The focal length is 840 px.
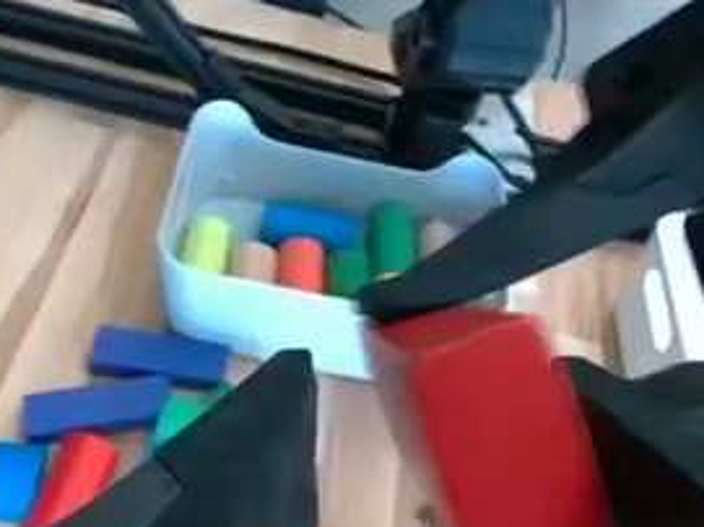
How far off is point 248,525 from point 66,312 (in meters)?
0.45

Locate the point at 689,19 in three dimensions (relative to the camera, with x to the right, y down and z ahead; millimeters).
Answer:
(55, -40, 136)

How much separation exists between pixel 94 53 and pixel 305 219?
0.22 metres

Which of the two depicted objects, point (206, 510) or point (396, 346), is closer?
point (206, 510)

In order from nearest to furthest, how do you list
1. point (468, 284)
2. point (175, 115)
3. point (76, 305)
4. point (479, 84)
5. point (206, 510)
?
point (206, 510)
point (468, 284)
point (76, 305)
point (479, 84)
point (175, 115)

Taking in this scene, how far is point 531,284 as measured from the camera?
587mm

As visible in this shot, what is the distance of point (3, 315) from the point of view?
479mm

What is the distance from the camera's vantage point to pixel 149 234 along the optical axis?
1.774 ft

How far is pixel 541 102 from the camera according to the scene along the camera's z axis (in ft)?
2.25

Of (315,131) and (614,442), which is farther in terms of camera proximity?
(315,131)

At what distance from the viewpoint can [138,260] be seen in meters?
0.53

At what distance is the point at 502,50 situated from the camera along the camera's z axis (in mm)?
521

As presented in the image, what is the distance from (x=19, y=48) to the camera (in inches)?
23.96

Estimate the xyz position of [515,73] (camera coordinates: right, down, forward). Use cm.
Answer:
(10.4, -12.1, 53.5)

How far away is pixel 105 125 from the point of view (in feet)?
1.95

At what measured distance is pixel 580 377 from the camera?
96mm

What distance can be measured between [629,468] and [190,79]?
0.52 metres

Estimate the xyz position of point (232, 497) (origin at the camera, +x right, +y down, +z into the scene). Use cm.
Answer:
(-1.0, 1.9, 6.8)

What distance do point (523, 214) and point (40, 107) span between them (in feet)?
1.75

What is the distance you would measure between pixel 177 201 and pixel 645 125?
15.08 inches

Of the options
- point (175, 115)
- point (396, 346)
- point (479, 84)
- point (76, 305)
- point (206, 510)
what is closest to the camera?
point (206, 510)

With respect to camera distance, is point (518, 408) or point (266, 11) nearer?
point (518, 408)
